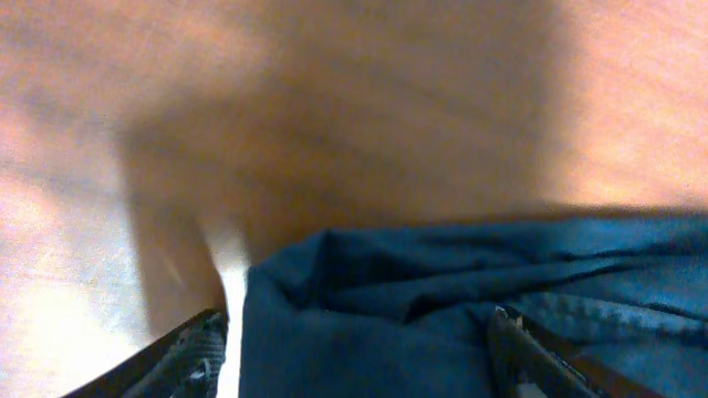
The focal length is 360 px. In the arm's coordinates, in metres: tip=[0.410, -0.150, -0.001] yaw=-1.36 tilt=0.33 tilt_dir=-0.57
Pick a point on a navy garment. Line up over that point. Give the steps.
Navy garment: pixel (444, 292)
Going straight down, the gripper lands at: (352, 326)
Gap right in the image ≈ 0.029 m
Gap up in the image ≈ 0.005 m
Image right, in the arm's axes = (cos(yaw), sin(yaw)) = (cos(-1.36), sin(-1.36)) = (0.209, -0.978)
Image up, in the arm's axes = (-sin(yaw), cos(yaw)) = (0.978, 0.209)
Move = gap right × image right + gap up × image up = 0.029 × (0.209, -0.978) + 0.005 × (0.978, 0.209) = (0.011, -0.027) m
Goal = tip + move = (0.410, -0.150) + (0.011, -0.027) = (0.421, -0.177) m
Length of the move = √(0.011² + (-0.027)²) = 0.029 m
Lined up before the move (within 0.02 m)? 0.029 ≥ 0.02, so no
